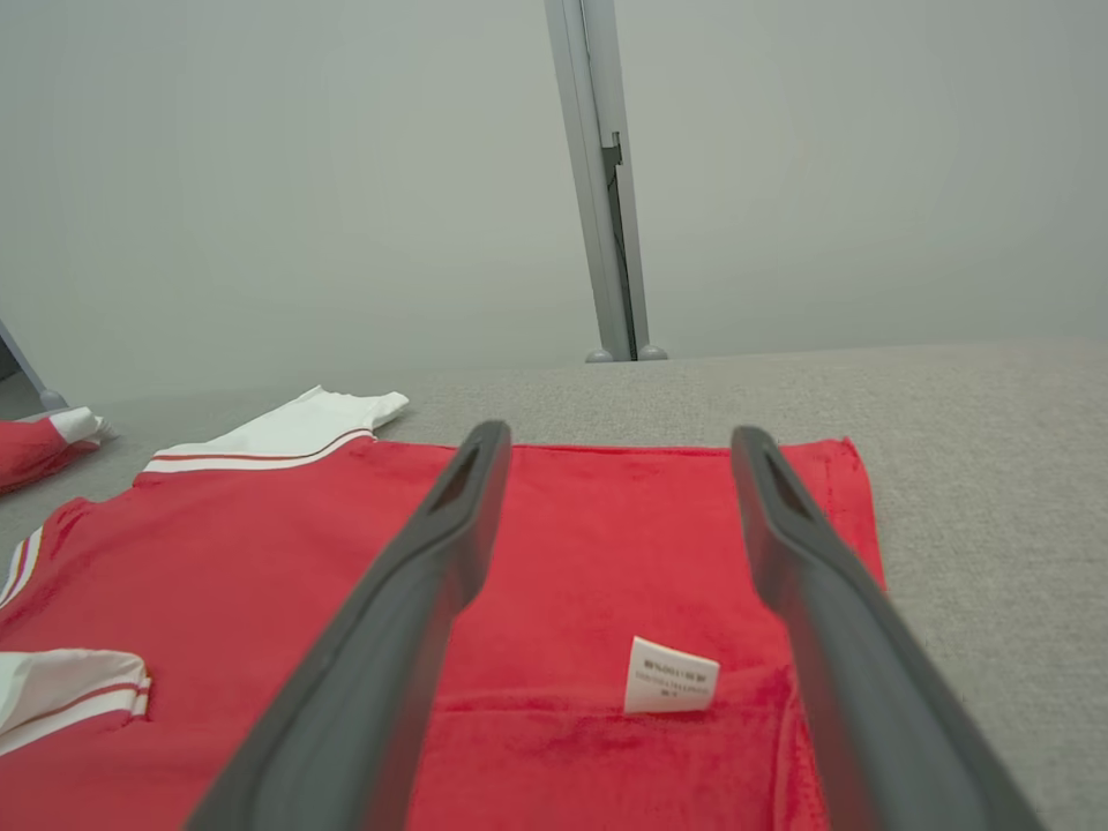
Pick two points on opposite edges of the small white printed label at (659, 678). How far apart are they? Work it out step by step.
Physical span: about 2.6 cm
Edge pixels: (628, 674), (714, 686)
Span in pixels = sqrt((714 - 628)^2 + (686 - 674)^2) = 87 px
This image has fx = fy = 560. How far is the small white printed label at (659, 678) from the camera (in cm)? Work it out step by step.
Depth = focal length * physical span / span in pixels = 560 * 2.6 / 87 = 16.7 cm
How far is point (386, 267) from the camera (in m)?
0.727
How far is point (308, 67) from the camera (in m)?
0.618
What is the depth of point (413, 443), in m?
0.358
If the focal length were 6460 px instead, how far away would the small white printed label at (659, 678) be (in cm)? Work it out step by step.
Depth = focal length * physical span / span in pixels = 6460 * 2.6 / 87 = 193.1 cm
